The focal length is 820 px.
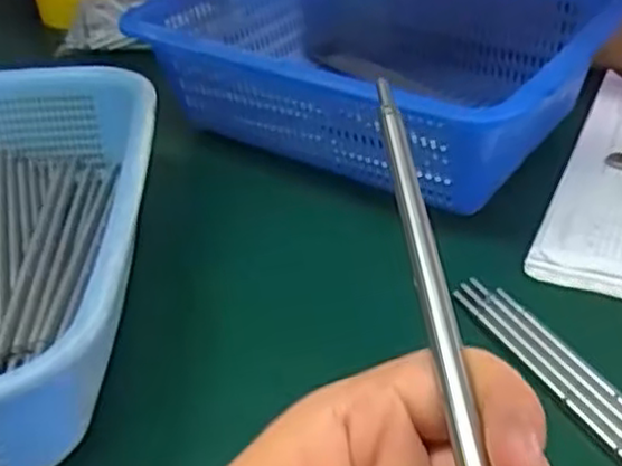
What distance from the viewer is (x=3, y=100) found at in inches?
24.14

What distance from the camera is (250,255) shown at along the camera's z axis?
747 millimetres

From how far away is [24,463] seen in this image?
1.392 ft

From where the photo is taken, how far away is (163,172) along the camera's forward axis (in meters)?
0.712

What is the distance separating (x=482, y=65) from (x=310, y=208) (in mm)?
207

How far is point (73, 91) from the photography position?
0.608m

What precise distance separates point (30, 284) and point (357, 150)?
241mm

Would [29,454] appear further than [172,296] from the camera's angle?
No

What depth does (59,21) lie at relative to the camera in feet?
2.744

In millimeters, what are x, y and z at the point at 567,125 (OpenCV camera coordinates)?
(213, -89, 662)

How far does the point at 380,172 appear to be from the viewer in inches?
24.42

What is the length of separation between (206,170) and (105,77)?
0.129 m

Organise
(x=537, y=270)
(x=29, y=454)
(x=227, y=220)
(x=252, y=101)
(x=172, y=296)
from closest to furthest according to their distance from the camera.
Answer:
(x=29, y=454)
(x=537, y=270)
(x=252, y=101)
(x=227, y=220)
(x=172, y=296)

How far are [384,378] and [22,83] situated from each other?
0.482 metres

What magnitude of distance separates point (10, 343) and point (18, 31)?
1.655 feet

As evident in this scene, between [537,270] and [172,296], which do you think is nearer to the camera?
[537,270]

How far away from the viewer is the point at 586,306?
51.5 cm

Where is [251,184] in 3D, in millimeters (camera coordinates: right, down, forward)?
(-48, -40, 685)

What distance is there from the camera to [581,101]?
0.685 metres

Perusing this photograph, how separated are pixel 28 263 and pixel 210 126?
0.686ft

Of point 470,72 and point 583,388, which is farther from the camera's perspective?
point 470,72

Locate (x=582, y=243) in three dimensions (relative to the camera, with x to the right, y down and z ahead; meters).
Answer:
(0.186, 0.007, 0.551)

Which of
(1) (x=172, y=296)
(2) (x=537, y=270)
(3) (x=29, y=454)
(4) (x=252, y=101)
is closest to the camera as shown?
(3) (x=29, y=454)
